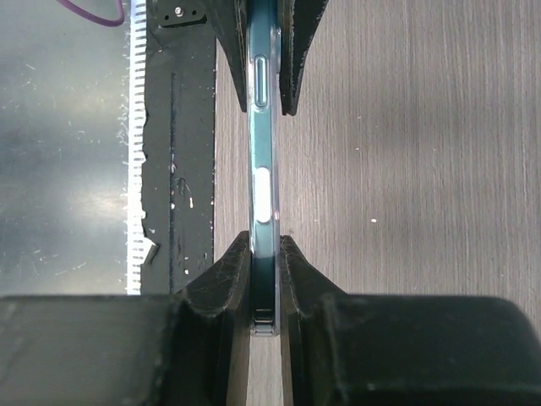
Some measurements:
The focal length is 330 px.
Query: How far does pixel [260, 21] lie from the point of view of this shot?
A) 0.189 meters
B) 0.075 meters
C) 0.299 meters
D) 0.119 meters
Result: D
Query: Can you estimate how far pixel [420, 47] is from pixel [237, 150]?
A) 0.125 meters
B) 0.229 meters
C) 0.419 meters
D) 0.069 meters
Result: B
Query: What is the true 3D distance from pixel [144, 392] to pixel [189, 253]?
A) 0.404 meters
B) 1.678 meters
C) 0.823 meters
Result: A
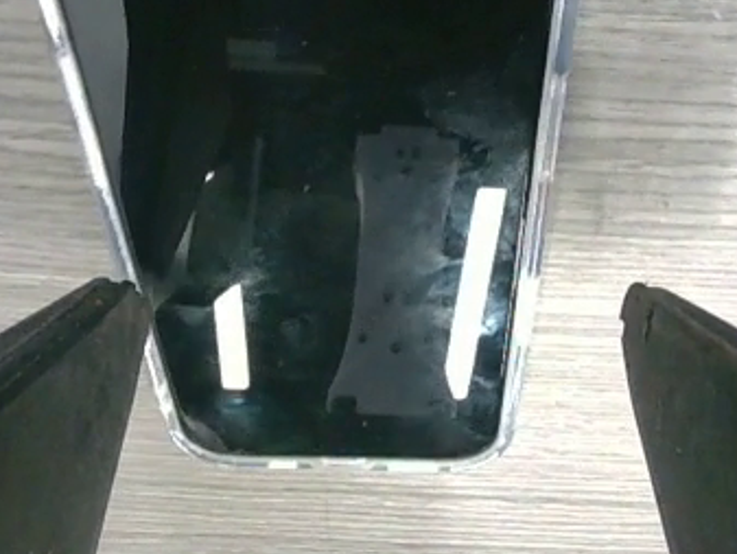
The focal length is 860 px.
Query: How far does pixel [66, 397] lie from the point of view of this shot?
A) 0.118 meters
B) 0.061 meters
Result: A
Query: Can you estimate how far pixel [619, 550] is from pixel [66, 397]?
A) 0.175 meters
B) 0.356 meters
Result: A
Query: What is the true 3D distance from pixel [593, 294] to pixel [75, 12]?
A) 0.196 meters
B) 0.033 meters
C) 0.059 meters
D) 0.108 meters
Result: D
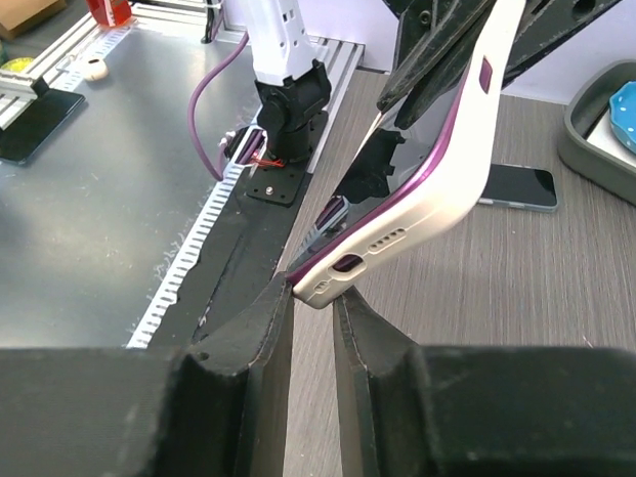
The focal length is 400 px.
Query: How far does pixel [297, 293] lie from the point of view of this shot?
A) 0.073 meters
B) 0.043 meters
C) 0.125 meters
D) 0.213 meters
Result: C
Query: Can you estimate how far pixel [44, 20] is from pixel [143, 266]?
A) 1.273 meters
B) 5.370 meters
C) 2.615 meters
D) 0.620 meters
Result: C
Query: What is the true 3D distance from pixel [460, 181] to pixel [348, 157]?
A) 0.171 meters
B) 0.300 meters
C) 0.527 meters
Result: C
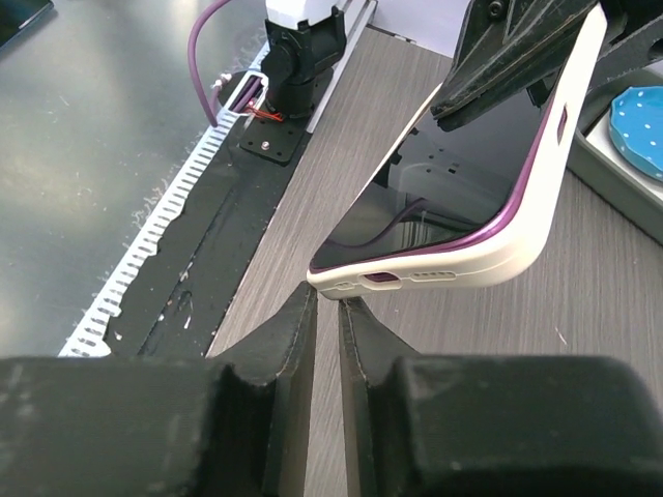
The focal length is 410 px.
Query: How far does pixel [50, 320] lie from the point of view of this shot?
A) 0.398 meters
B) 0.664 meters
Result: A
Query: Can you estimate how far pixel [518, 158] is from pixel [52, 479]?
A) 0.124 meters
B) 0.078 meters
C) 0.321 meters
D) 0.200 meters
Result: A
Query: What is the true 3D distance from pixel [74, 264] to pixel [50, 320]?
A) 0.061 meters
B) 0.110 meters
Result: A
